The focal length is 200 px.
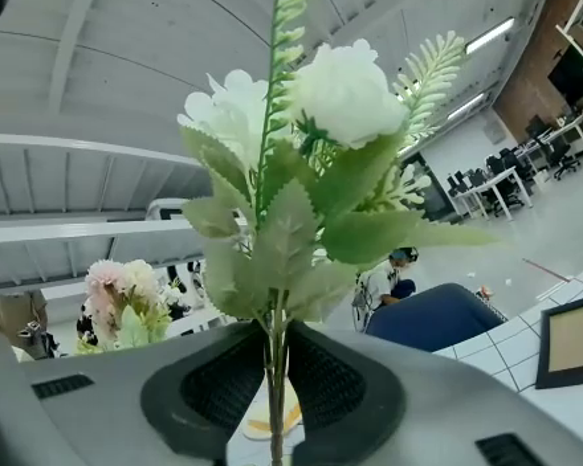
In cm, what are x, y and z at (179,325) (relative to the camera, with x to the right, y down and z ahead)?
(-41.8, 35.5, 65.8)

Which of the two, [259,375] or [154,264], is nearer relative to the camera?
[259,375]

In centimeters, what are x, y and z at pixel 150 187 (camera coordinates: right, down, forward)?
(-90.9, -29.0, 109.3)

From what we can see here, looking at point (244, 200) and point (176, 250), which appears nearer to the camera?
point (244, 200)

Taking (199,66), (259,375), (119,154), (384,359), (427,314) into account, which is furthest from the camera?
(199,66)

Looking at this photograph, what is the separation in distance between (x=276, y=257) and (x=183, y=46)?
201.7 centimetres

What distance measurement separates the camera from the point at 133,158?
813mm

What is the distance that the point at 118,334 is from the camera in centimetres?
16.6

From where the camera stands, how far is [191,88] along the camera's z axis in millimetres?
1504

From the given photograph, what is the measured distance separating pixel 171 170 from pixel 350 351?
4.299ft

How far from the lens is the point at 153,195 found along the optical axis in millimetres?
1169

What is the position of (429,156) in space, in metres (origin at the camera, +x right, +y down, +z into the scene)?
(3.570, -1.898, 4.397)

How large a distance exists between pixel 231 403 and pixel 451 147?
19.427 ft

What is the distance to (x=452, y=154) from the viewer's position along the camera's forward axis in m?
3.953

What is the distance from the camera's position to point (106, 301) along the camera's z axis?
0.581 ft

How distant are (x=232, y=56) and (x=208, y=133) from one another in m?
2.086

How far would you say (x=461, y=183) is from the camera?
389.8 centimetres

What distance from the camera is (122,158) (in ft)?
2.555

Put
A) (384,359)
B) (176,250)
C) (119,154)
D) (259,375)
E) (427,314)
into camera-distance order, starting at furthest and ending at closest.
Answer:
1. (176,250)
2. (119,154)
3. (427,314)
4. (259,375)
5. (384,359)

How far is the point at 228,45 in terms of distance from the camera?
1282 millimetres

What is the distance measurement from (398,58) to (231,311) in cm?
353.0

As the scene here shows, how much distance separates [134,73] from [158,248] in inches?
59.98

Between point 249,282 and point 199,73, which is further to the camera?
point 199,73
